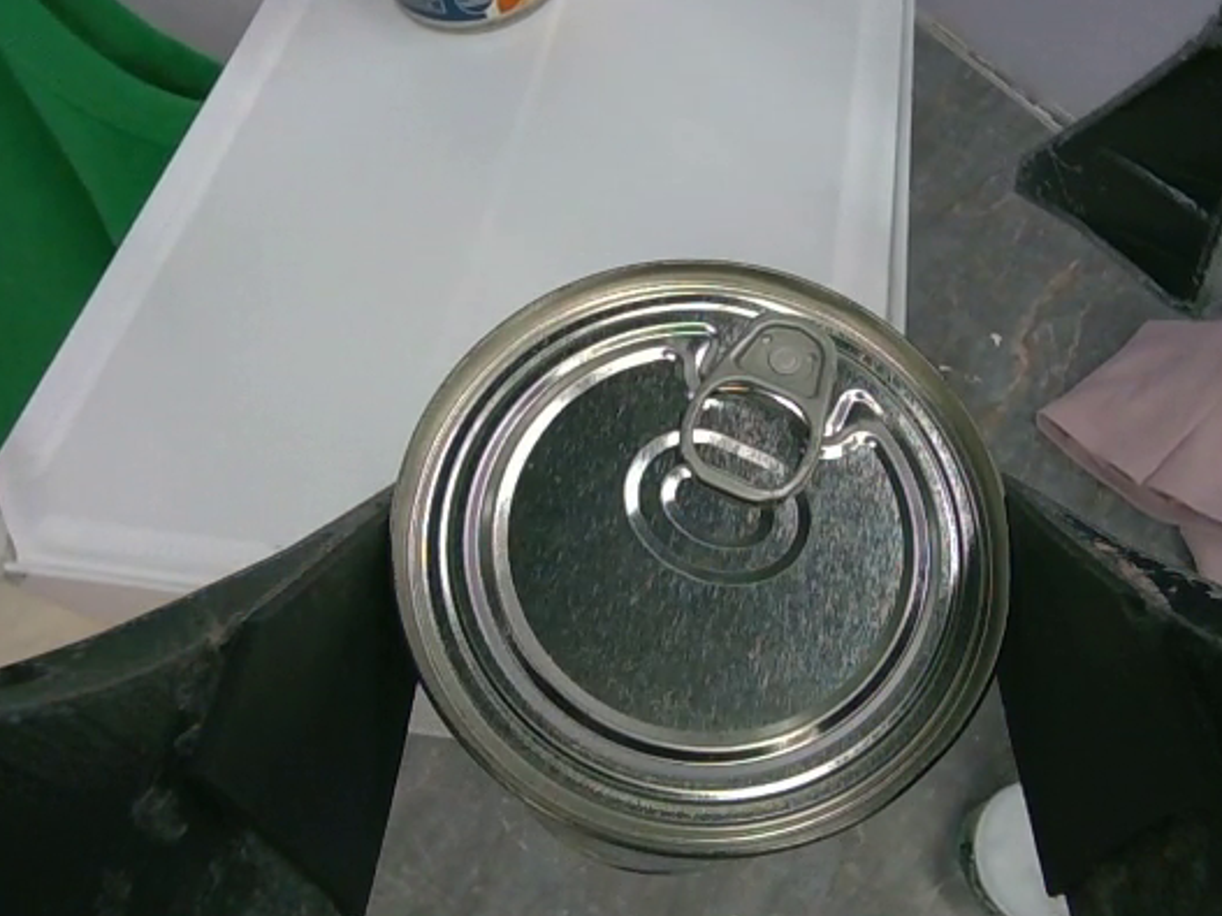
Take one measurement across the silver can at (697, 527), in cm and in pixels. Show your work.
Physical span ~ 8.2 cm
Endpoints: (659, 266), (745, 853)
Apparent span = sqrt((745 - 659)**2 + (853 - 266)**2) = 593 px
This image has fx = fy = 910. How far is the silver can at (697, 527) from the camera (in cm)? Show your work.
Distance from the camera = focal length * physical span / apparent span = 910 * 8.2 / 593 = 12.6 cm
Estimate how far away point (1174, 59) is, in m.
0.210
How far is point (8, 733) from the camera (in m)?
0.060
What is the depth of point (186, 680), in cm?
7.8
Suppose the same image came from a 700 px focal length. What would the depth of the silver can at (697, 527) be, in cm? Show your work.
Distance from the camera = focal length * physical span / apparent span = 700 * 8.2 / 593 = 9.7 cm
